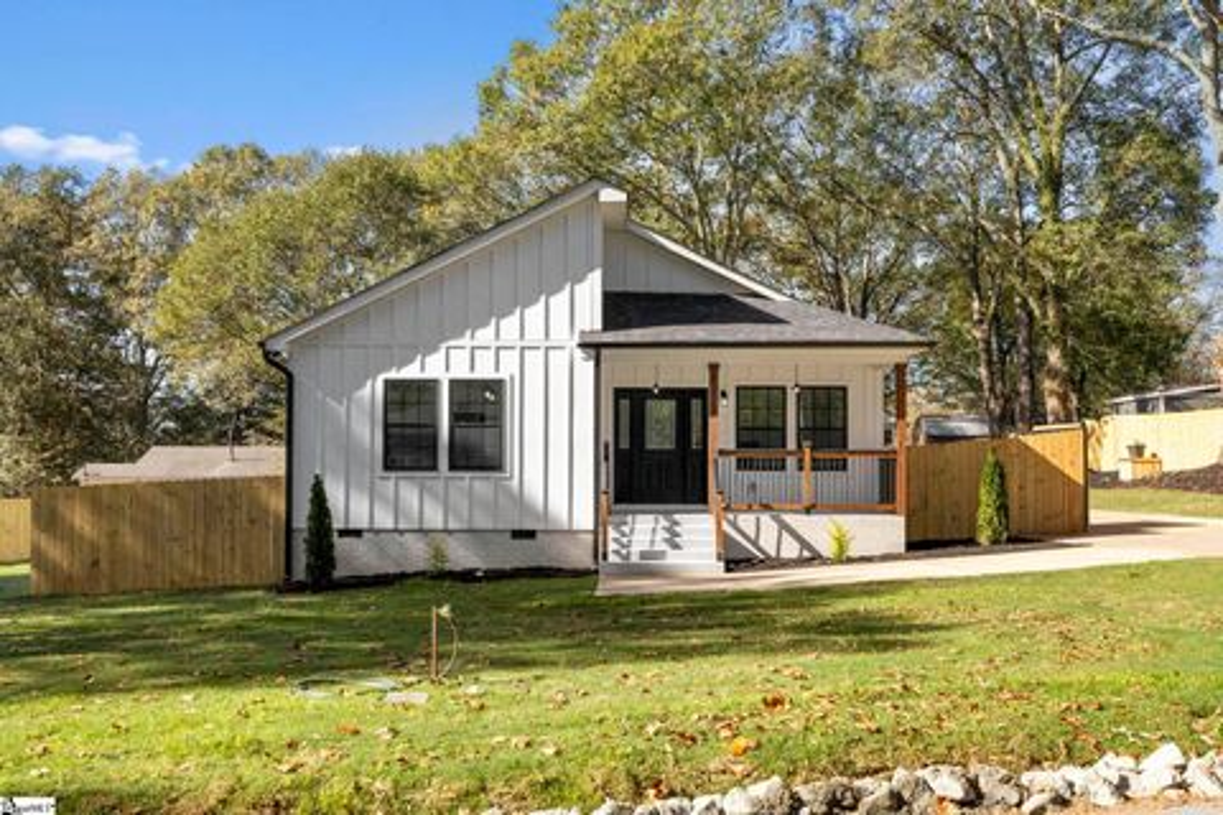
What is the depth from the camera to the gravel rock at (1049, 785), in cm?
537.5
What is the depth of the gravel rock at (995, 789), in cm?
533.6
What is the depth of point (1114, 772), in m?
5.539
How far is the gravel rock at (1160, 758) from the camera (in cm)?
557.8
